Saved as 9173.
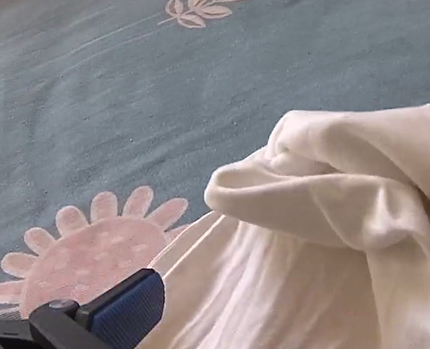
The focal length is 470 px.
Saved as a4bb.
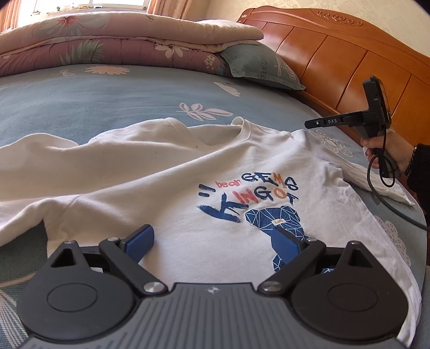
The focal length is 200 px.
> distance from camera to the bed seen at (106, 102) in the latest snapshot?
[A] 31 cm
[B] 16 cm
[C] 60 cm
[A] 31 cm
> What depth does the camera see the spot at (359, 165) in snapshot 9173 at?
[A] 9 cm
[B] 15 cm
[B] 15 cm
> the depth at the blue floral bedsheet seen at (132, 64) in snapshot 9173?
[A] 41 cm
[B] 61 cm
[A] 41 cm
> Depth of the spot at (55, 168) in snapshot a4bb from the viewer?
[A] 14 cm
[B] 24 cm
[A] 14 cm
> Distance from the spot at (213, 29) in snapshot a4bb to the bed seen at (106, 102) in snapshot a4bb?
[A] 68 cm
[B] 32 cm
[A] 68 cm
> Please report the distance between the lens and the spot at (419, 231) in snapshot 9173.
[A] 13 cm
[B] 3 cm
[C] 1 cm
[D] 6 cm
[A] 13 cm
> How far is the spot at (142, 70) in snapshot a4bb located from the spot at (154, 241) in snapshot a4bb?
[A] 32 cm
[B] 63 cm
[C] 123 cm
[B] 63 cm
